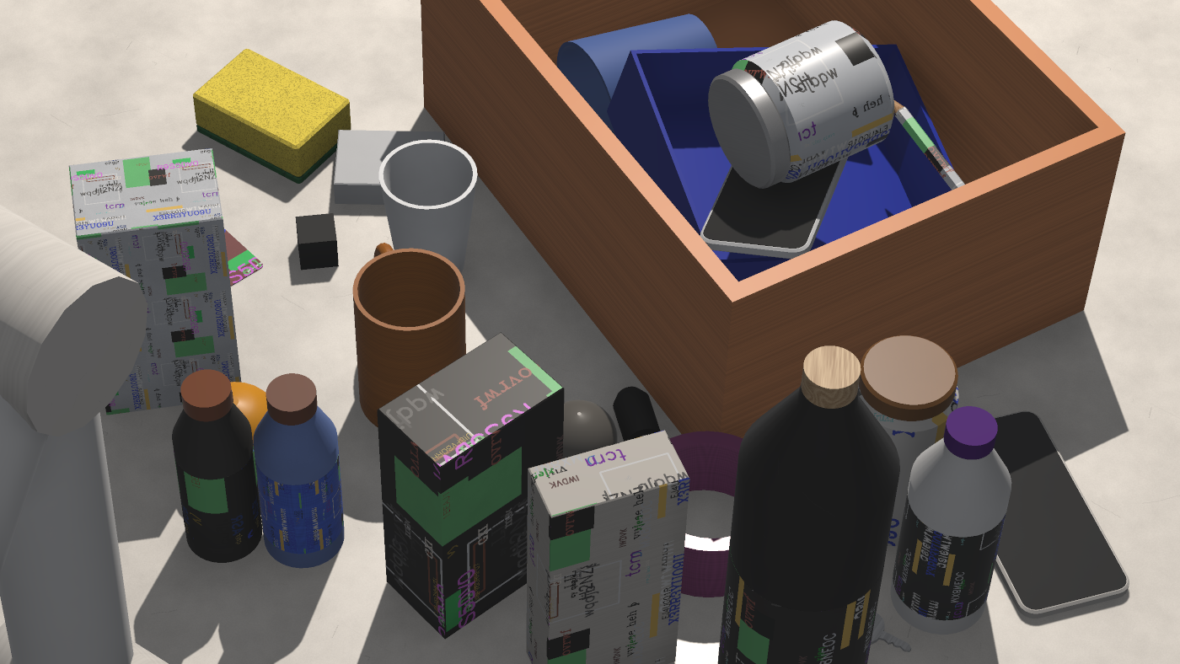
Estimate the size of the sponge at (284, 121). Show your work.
Real size: about 10.5 cm
Edge pixels: (207, 81), (336, 148)
Size in pixels = sqrt((336 - 207)^2 + (148 - 81)^2) = 145 px
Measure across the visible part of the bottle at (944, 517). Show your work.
Real size: about 5.8 cm
Edge pixels: (904, 509), (1001, 530)
Size in pixels = sqrt((1001 - 904)^2 + (530 - 509)^2) = 99 px
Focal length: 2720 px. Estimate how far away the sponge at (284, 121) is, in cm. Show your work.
Depth = focal length * real size / size in pixels = 2720 * 10.5 / 145 = 197.0 cm
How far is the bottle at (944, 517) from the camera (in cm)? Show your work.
Depth = focal length * real size / size in pixels = 2720 * 5.8 / 99 = 159.4 cm
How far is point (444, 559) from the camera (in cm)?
161.8
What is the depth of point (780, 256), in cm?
173.4
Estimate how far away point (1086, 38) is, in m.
2.061
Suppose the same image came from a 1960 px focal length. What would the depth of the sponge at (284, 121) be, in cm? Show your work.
Depth = focal length * real size / size in pixels = 1960 * 10.5 / 145 = 141.9 cm
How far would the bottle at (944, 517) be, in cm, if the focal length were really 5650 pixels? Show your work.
Depth = focal length * real size / size in pixels = 5650 * 5.8 / 99 = 331.0 cm
